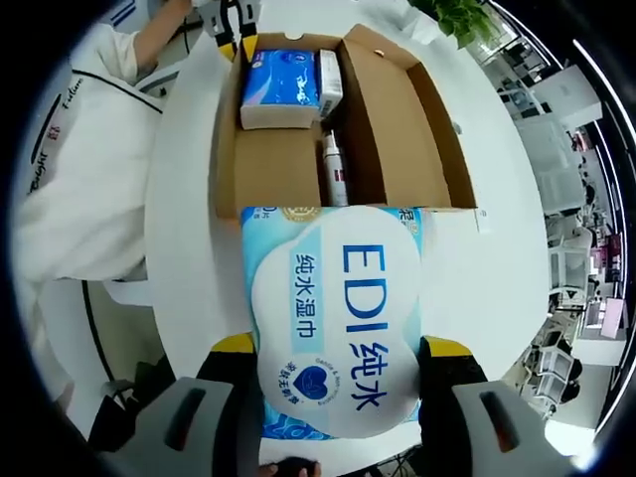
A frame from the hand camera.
What's the camera depth reading for the surface at column 406, row 205?
=> I'd say 20.7 centimetres.
Need depth of the surface at column 296, row 185 from the camera.
=> Somewhere near 25.5 centimetres.
Work out how far the surface at column 323, row 152 is from the camera's viewpoint.
=> It's roughly 27.2 centimetres from the lens.
What is the Euclidean distance between the surface at column 216, row 334 and the surface at column 323, row 152?
=> Straight line: 27.9 centimetres.
